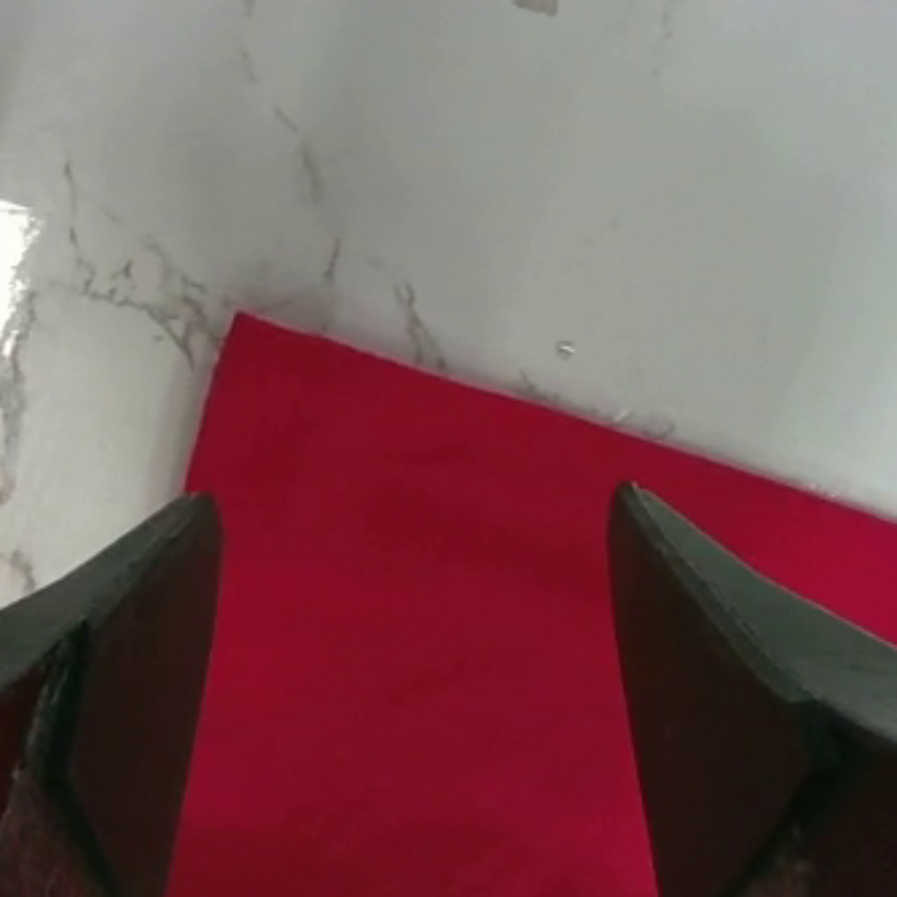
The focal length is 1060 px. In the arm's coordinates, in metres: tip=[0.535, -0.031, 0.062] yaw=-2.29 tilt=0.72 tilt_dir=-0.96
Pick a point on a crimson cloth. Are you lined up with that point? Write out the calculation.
Crimson cloth: pixel (414, 847)
Going straight down, the gripper lands at: (363, 448)
Gap right in the picture ≈ 0.009 m
Gap up in the picture ≈ -0.084 m
Picture right, in the arm's axes = (cos(yaw), sin(yaw)) = (cos(-2.29), sin(-2.29)) = (-0.659, -0.752)
Picture up, in the arm's axes = (-sin(yaw), cos(yaw)) = (0.752, -0.659)
Move = gap right * picture right + gap up * picture up = 0.009 * (-0.659, -0.752) + (-0.084) * (0.752, -0.659) = (-0.069, 0.049) m
Goal = tip + move = (0.535, -0.031) + (-0.069, 0.049) = (0.466, 0.018) m
Distance to move = sqrt((-0.069)^2 + 0.049^2) = 0.085 m
Lined up (within 0.02 m)? 0.085 >= 0.02, so no
